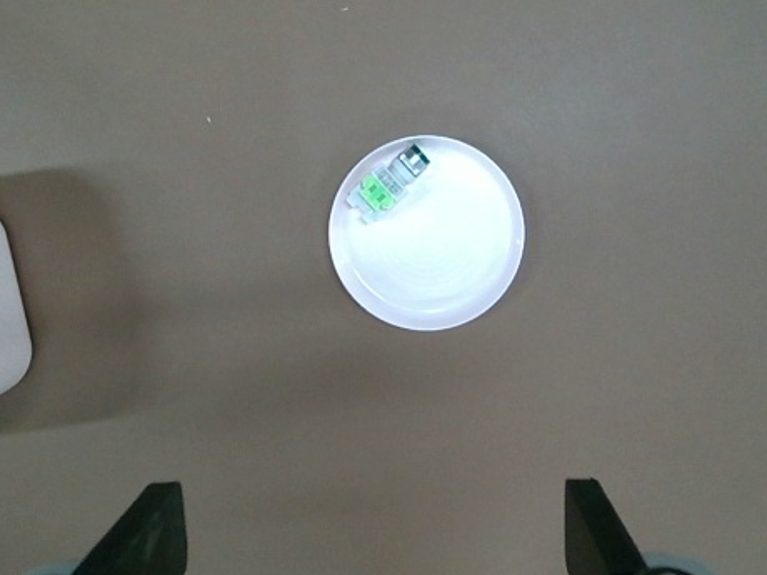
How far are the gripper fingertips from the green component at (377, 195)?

447 millimeters

